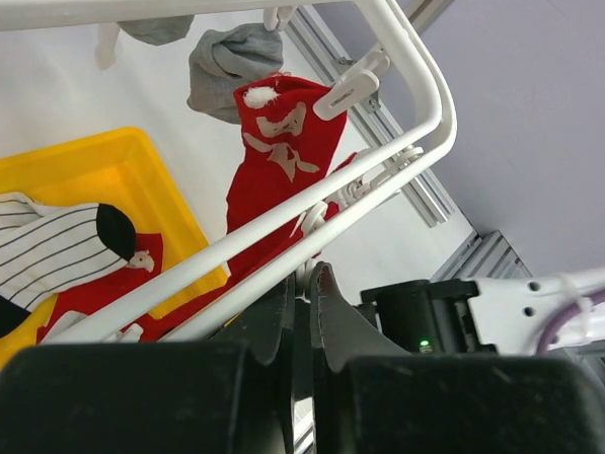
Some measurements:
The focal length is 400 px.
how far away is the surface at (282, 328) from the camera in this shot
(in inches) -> About 3.4 in from the camera.
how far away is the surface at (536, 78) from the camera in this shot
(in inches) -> About 25.7 in from the camera.
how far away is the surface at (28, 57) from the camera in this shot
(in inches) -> About 19.5 in from the camera.
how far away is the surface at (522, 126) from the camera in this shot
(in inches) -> About 27.8 in from the camera.
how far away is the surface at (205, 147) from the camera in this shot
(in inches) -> About 22.6 in from the camera.
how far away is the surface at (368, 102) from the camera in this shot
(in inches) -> About 28.0 in from the camera.
